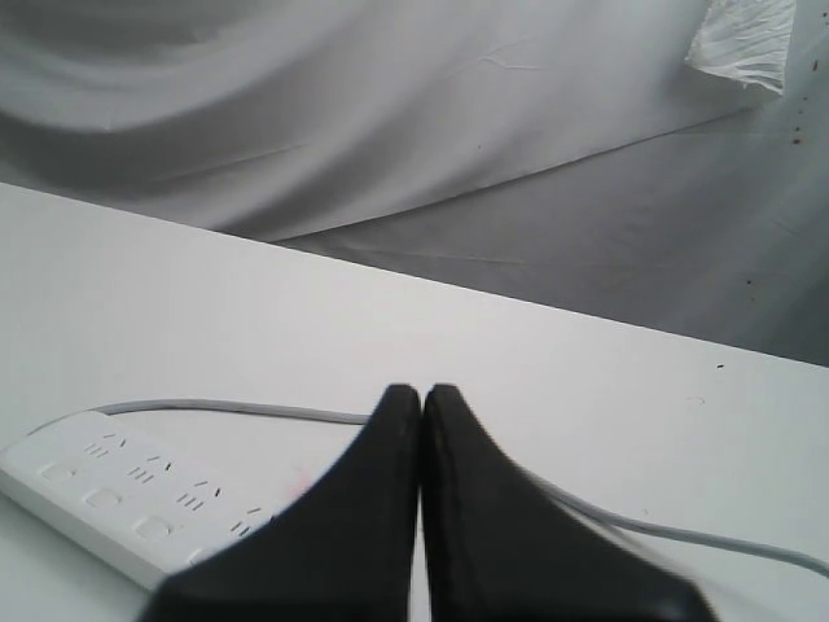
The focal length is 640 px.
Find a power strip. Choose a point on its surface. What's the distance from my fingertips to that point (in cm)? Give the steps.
Where the fingertips would meet: at (421, 463), depth: about 12.0 cm
Power strip: at (148, 511), depth: about 35.7 cm
Forward = object depth - fingertip depth = 35.7 - 12.0 = 23.7 cm
Right of the fingertips: about -14.8 cm
Down from the fingertips: about 9.2 cm
Straight-line distance = sqrt(forward^2 + right^2 + down^2) = sqrt(23.7^2 + (-14.8)^2 + 9.2^2) = 29.4 cm
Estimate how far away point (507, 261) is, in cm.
126.6
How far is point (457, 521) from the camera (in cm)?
7.1
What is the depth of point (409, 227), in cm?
130.7
